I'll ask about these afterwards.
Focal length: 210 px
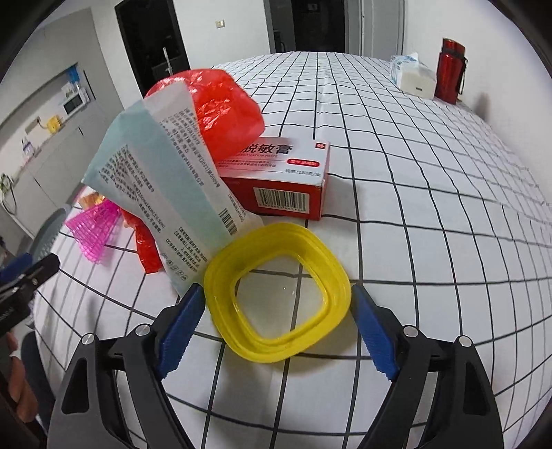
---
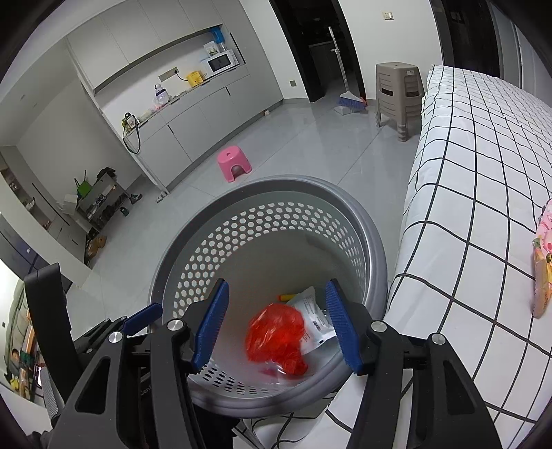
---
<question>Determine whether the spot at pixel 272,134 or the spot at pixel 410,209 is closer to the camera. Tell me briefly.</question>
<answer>The spot at pixel 410,209, it seems.</answer>
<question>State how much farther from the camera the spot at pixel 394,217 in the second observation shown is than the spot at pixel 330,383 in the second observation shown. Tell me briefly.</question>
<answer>Just about 0.894m.</answer>
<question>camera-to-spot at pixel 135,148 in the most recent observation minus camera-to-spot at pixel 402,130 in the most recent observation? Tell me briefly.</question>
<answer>About 0.341m further away.</answer>
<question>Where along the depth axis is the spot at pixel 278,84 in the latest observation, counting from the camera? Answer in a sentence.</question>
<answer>I'd estimate 2.423m.</answer>
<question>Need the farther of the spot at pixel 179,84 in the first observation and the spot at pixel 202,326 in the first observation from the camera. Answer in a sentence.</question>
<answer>The more distant is the spot at pixel 202,326 in the first observation.</answer>
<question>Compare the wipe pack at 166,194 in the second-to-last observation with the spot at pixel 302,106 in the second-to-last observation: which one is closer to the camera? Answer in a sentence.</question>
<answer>The wipe pack at 166,194 in the second-to-last observation sits closer.</answer>
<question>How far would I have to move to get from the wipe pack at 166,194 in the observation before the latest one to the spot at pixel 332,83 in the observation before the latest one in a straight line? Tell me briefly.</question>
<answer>Just about 0.409m.</answer>
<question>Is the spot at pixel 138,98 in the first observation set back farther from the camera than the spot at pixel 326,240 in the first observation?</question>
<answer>yes</answer>
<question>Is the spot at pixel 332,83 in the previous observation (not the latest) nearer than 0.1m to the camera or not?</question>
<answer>no</answer>
